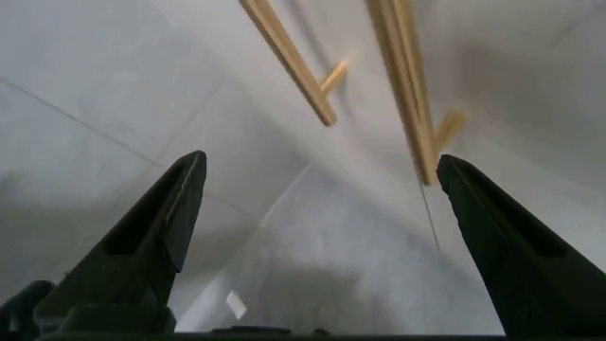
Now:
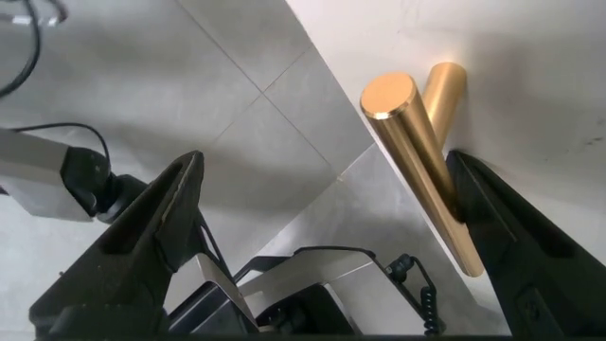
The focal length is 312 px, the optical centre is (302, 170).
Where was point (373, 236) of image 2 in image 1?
[299, 285]
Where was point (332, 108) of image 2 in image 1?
[237, 163]
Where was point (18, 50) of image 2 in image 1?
out of view
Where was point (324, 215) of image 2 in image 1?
[249, 267]
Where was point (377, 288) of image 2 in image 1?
out of view
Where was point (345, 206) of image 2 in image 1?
[269, 255]
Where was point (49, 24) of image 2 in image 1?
out of view
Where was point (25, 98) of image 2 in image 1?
out of view
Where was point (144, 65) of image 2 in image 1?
out of view
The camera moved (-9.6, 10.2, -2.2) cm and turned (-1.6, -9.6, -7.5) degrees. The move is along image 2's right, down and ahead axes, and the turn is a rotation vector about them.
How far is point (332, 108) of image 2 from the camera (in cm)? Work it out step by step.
Match in image 1: (237, 163)
Lens distortion: small
With the camera's turn undone = (237, 163) rotated by (1.6, 9.6, 7.5) degrees = (292, 150)
Disparity in y = 150 - 108 = 42 px
Pixels from centre = 150 - 170 = -20 px
Depth = (focal length · move down - pixels from centre · move ahead) / disparity = (312 · 10.2 - (-20) · (-2.2)) / 42 = (3182.4 - 44) / 42 = 3138.4 / 42 = 74.7 cm
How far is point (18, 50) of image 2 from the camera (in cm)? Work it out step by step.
Match in image 1: out of view, so can't triangulate
Depth by eye ≈ 48.4 cm
